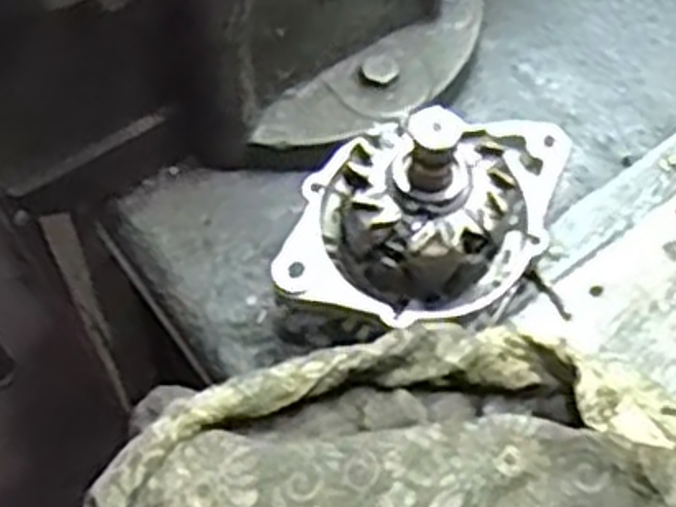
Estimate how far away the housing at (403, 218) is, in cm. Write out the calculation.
Edge pixels: (280, 246), (546, 246)
True span ≈ 14.2 cm
Span in the image = 546 - 280 = 266 px
Focal length ≈ 1020 px
Distance from the camera = focal length * true span / span in the image = 1020 * 14.2 / 266 = 54.5 cm
